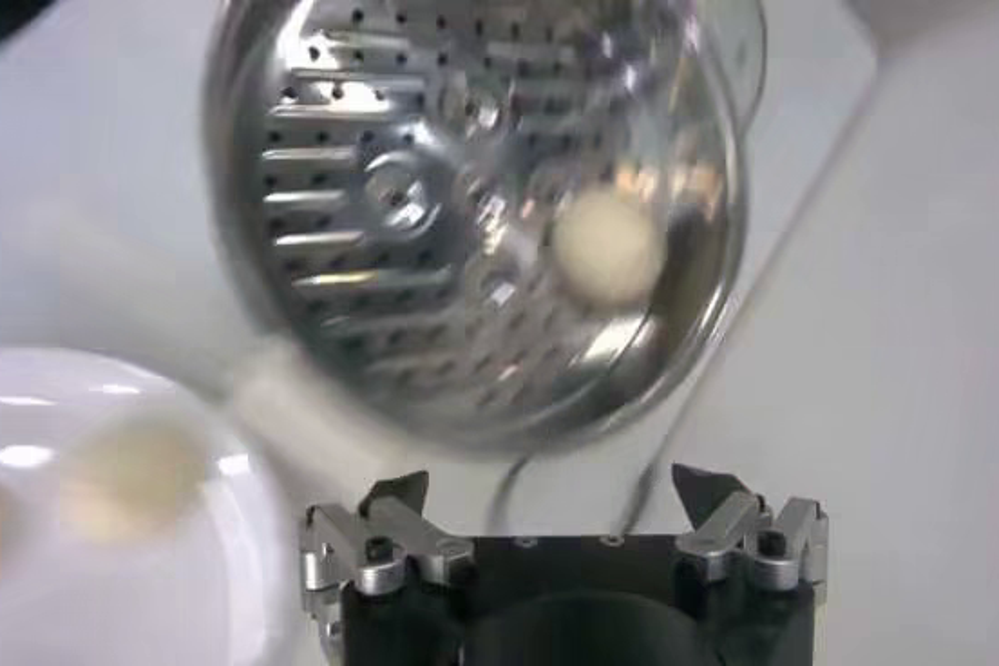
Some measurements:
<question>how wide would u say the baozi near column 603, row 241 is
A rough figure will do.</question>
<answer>6 cm</answer>
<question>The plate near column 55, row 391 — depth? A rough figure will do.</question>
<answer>39 cm</answer>
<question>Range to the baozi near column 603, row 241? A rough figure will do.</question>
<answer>36 cm</answer>
